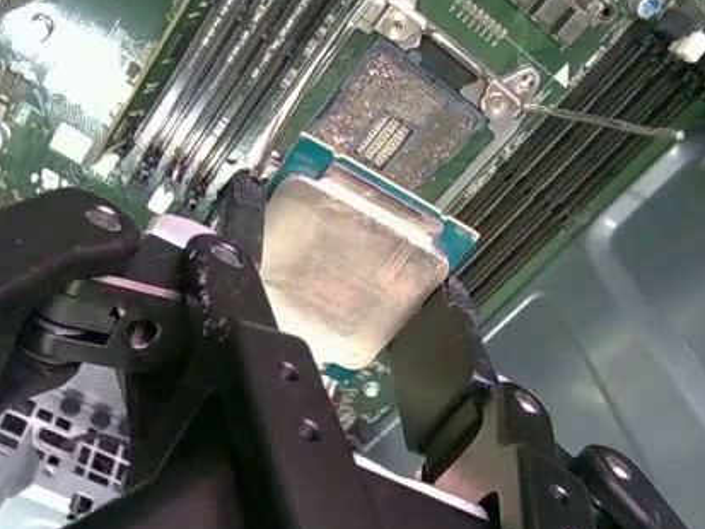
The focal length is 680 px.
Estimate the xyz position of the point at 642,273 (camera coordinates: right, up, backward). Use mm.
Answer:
(103, -4, -251)

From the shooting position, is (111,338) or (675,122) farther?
(675,122)

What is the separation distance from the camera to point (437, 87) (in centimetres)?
24.5

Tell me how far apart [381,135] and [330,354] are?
0.115m

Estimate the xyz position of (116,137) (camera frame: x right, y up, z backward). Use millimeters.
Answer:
(-78, 42, -222)

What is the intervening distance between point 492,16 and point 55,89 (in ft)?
0.507

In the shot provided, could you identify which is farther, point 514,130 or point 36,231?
point 514,130

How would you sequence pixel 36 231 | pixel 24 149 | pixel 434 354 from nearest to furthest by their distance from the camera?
1. pixel 36 231
2. pixel 434 354
3. pixel 24 149

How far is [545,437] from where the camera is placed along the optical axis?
0.373 feet

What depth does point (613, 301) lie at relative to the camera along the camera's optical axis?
0.253m

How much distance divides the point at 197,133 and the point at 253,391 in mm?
186

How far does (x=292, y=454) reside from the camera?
0.236 feet

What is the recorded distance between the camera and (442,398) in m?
0.130

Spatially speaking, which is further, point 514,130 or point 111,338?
point 514,130

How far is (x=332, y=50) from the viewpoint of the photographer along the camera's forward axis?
0.237 meters

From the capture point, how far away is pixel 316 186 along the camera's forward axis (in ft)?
0.446

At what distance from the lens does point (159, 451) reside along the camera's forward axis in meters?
0.093

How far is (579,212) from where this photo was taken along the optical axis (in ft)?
0.911

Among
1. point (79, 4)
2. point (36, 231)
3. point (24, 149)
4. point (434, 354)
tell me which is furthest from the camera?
point (24, 149)

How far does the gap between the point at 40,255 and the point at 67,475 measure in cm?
18.7

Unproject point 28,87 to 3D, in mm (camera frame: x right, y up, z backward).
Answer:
(-116, 63, -237)

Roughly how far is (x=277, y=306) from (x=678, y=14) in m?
0.167

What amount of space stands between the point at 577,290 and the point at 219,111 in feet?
0.501
